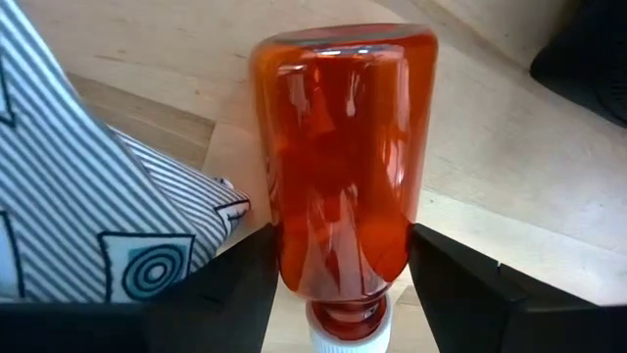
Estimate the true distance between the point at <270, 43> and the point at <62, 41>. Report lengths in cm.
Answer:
Estimated: 4 centimetres.
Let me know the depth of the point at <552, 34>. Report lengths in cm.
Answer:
It's 9 centimetres away.
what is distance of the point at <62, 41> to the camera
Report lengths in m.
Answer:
Around 0.07 metres.
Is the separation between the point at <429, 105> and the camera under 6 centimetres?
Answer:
no
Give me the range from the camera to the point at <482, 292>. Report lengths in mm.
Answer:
About 65 millimetres from the camera.
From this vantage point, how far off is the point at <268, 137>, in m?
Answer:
The depth is 0.08 metres.
